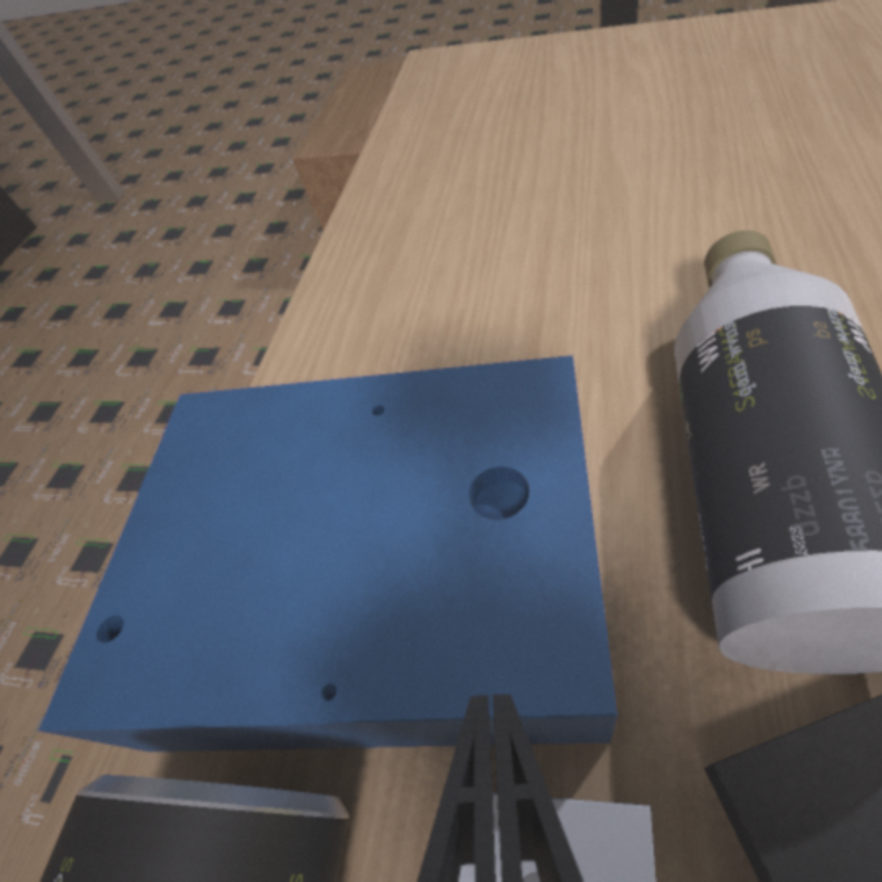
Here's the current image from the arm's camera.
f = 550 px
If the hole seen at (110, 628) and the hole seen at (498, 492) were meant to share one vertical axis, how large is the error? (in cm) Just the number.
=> 14
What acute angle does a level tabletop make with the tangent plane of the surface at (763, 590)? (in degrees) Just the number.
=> 49
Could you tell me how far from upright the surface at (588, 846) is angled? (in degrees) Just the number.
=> 90
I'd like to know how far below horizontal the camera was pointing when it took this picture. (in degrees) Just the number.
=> 52
